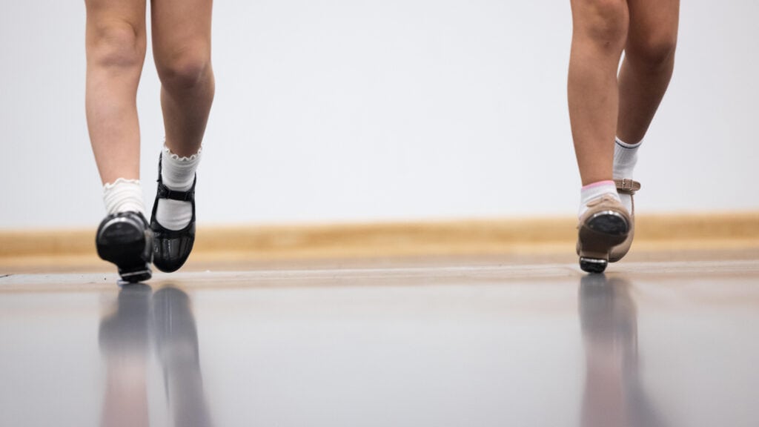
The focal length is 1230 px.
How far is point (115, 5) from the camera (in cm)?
167.4
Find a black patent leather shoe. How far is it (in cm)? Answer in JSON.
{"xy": [167, 238], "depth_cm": 188.1}
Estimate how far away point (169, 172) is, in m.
1.883
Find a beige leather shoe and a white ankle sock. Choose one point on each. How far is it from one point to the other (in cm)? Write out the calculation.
Beige leather shoe: pixel (628, 241), depth ≈ 187.5 cm
White ankle sock: pixel (178, 182), depth ≈ 188.5 cm
Offset across the image ≈ 69.2 cm
Depth offset = 188.5 − 187.5 = 1.0 cm
Total distance = √(offset across the image² + depth offset²) = √(69.2² + 1.0²) = 69.2 cm
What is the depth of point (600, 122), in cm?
175.0
